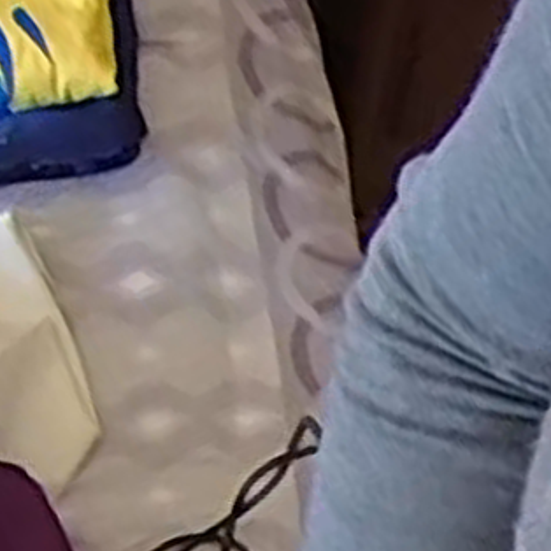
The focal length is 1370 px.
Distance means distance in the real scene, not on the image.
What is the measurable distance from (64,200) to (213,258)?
4.29 inches

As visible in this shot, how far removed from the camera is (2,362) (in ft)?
2.755

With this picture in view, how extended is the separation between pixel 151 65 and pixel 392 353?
0.621 m

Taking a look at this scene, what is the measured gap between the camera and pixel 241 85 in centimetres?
99.0

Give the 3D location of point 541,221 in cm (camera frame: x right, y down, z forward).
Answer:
(6.5, -1.3, 33.5)

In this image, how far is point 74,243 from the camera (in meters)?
0.919

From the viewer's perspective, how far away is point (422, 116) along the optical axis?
110.3 cm

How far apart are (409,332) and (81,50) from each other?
58.7 centimetres

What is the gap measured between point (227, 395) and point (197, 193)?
14.5cm

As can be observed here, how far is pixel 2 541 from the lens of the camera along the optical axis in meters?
0.771

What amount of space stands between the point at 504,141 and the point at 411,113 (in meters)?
0.765

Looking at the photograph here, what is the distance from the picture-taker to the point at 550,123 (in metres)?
0.316

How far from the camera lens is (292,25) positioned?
1032mm

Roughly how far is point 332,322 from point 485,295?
55.9 centimetres

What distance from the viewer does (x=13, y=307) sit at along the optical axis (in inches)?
34.71

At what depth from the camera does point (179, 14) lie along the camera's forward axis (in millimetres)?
995

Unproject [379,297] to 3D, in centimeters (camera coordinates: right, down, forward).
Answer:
(3.1, 0.7, 40.8)

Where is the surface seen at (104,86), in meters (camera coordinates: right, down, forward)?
(-0.117, -0.129, 0.942)
